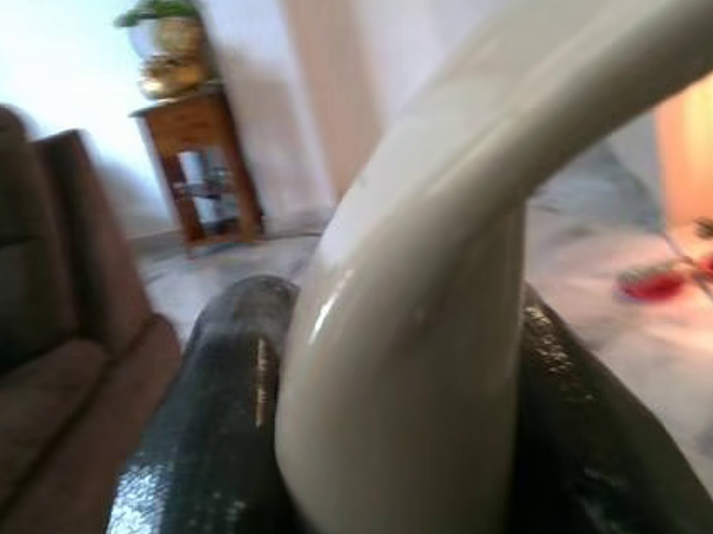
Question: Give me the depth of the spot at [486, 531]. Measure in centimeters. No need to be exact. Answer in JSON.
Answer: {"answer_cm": 6}

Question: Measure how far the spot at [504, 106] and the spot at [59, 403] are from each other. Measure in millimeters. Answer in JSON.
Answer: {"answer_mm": 1008}

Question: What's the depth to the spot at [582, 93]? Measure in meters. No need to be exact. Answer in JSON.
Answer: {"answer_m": 0.06}

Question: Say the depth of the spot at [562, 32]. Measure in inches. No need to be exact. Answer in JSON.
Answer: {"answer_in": 3}

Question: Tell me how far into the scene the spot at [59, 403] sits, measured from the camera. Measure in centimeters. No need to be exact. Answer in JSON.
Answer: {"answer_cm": 95}

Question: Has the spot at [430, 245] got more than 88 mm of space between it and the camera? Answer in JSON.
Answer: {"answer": false}

